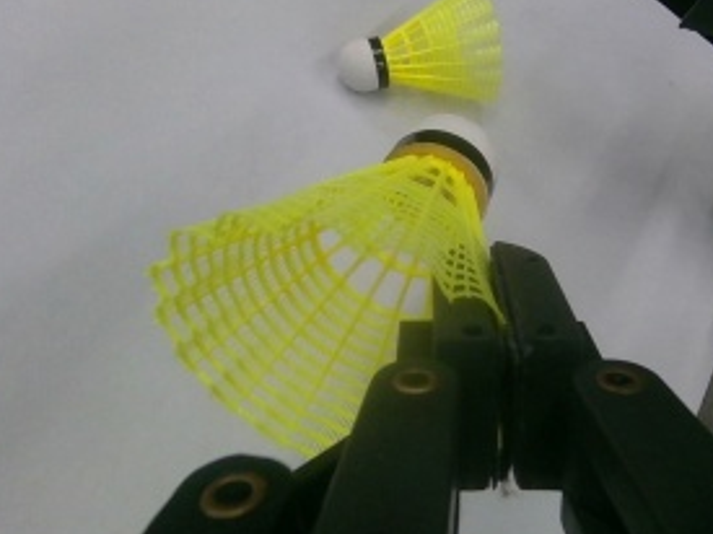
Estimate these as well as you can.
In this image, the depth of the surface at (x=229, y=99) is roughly twenty-nine centimetres.
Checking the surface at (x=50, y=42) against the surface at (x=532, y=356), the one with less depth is the surface at (x=532, y=356).
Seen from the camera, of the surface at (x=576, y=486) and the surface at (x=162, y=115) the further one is the surface at (x=162, y=115).
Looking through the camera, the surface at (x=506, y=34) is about thirty-six centimetres away.
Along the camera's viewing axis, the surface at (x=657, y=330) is twenty-nine centimetres out.
